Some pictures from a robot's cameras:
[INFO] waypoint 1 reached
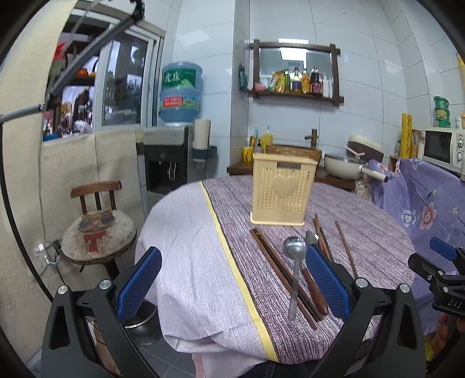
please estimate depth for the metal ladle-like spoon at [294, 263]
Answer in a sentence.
I'd estimate 277mm.
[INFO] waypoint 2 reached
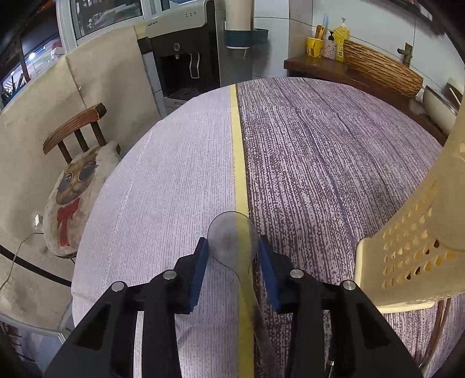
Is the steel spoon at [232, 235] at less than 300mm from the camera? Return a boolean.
true
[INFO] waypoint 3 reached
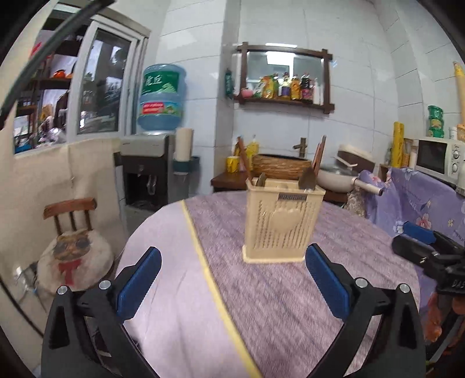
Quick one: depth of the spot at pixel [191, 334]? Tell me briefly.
Approximately 174mm.
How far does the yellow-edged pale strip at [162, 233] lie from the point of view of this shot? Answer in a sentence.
It's about 414mm away.
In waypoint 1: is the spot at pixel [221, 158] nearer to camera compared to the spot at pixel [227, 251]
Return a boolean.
false
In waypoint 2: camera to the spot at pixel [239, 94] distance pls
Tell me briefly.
Looks like 271mm.
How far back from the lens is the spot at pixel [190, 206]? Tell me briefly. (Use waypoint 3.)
Looks like 590mm.
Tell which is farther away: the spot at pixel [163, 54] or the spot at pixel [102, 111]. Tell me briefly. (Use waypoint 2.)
Looks like the spot at pixel [163, 54].
